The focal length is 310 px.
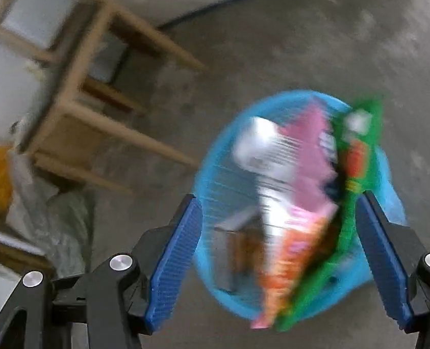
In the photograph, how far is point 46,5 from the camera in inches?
51.12

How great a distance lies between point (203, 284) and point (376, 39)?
654 mm

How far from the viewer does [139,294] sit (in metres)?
0.076

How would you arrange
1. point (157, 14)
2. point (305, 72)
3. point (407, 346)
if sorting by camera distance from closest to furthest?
point (407, 346) < point (305, 72) < point (157, 14)

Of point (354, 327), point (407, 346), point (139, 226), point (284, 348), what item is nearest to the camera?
point (407, 346)

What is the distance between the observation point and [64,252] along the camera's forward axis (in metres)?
1.177

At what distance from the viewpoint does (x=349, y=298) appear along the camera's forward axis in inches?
17.60

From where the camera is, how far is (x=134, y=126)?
4.093 ft

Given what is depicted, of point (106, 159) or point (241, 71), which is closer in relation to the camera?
point (241, 71)

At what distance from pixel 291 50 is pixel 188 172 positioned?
41.5 centimetres

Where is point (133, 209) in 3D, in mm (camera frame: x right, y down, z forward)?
(-274, 121, 1023)

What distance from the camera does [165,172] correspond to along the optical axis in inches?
36.83

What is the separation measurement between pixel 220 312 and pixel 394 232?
0.629 meters

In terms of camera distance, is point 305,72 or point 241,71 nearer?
point 305,72

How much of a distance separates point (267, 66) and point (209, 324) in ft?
2.080

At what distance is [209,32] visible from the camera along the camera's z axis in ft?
3.423

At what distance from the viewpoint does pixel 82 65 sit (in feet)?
2.015

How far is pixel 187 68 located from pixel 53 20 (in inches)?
36.05

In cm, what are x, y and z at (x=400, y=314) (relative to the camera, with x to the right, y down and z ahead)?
(4.3, 3.7, 6.2)

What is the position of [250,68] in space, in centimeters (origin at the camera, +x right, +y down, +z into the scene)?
(8.9, -27.8, 78.5)

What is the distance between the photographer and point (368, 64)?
521 mm

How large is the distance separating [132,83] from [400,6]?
1.204 metres
